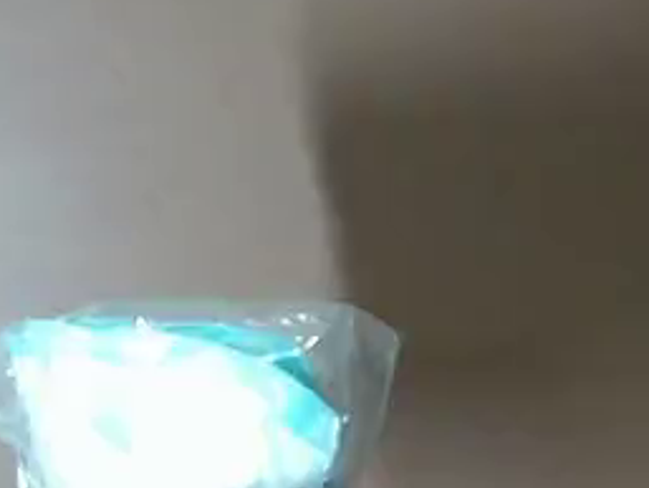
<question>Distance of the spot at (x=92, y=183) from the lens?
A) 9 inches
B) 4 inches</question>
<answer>A) 9 inches</answer>
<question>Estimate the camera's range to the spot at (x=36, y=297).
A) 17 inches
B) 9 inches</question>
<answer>B) 9 inches</answer>
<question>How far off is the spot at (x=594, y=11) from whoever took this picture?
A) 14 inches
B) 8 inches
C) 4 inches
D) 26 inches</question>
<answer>B) 8 inches</answer>
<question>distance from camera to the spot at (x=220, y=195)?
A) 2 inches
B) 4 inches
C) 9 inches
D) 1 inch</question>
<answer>C) 9 inches</answer>
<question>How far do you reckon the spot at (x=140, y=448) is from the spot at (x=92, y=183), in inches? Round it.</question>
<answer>3 inches</answer>
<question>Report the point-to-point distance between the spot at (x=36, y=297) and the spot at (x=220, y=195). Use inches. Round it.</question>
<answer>2 inches</answer>
